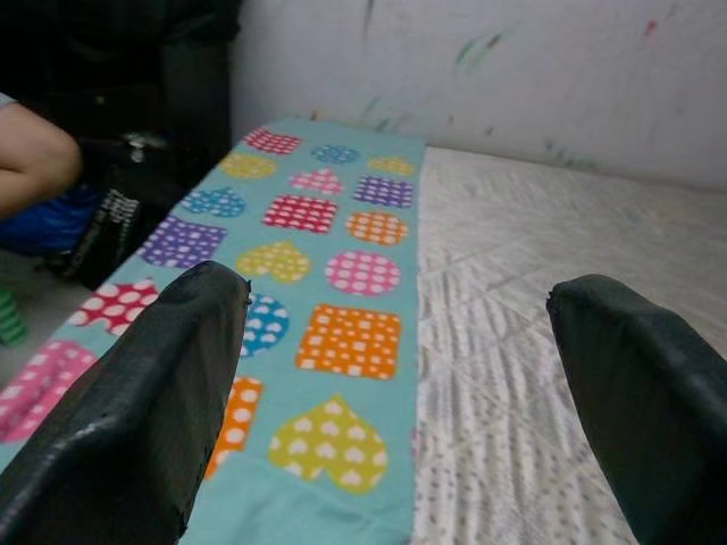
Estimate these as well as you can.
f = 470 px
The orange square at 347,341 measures 13.4 centimeters across.
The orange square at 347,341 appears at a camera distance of 66.1 centimeters.
